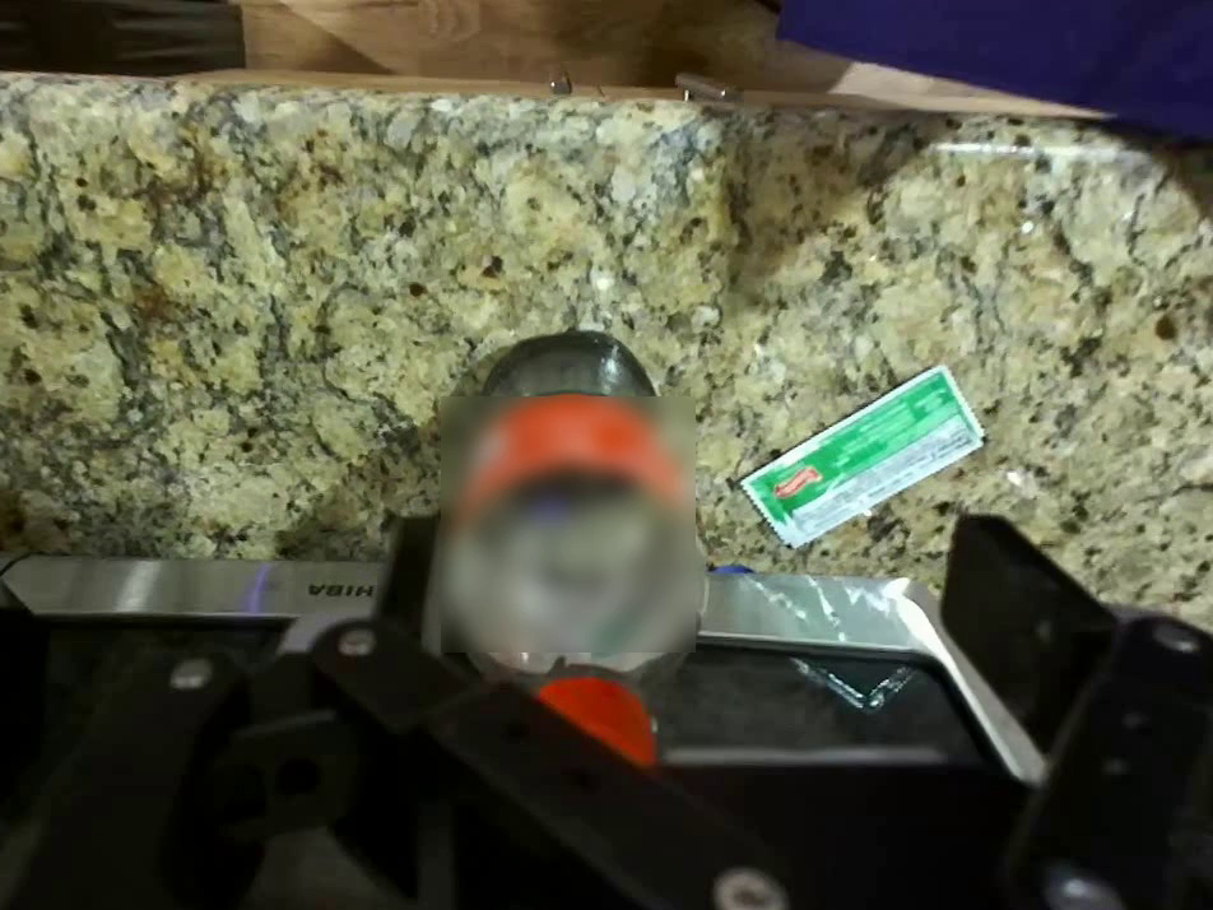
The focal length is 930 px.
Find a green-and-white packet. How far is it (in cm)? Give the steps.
Position in the image: (864, 455)
Edge pixels: (765, 519), (966, 401)
Span in pixels = sqrt((966 - 765)**2 + (519 - 401)**2) = 233 px
Physical span ~ 9.6 cm
Depth = focal length * physical span / span in pixels = 930 * 9.6 / 233 = 38.3 cm
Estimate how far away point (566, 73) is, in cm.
114.0
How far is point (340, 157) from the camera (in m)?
0.356
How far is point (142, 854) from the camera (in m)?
0.082
